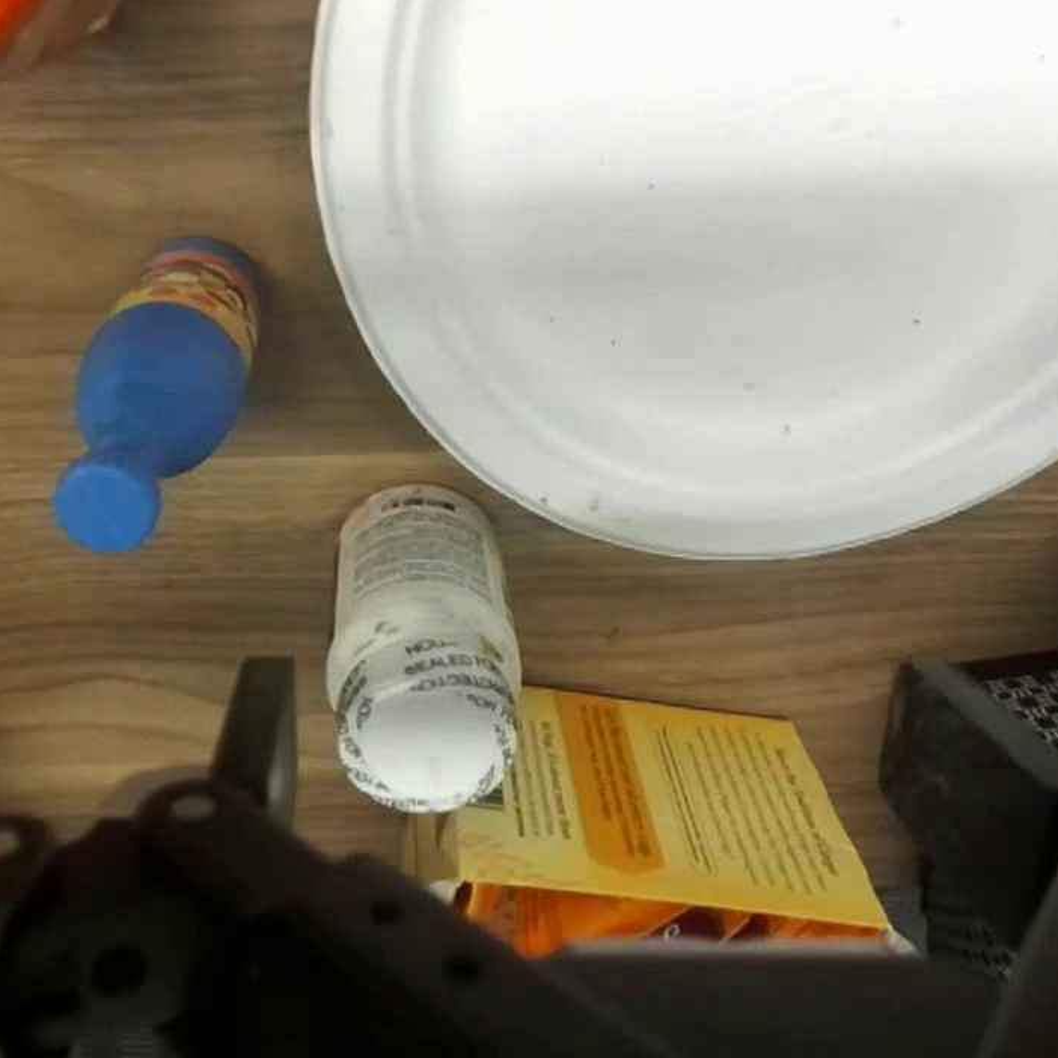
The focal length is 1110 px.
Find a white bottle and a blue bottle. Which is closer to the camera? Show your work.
White bottle: pixel (421, 659), depth ≈ 23.6 cm
Blue bottle: pixel (163, 382), depth ≈ 20.2 cm
Compare the depths: 20.2 < 23.6
Closer to the camera: blue bottle
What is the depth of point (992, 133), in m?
0.256
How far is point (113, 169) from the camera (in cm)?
26.1
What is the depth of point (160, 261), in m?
0.252
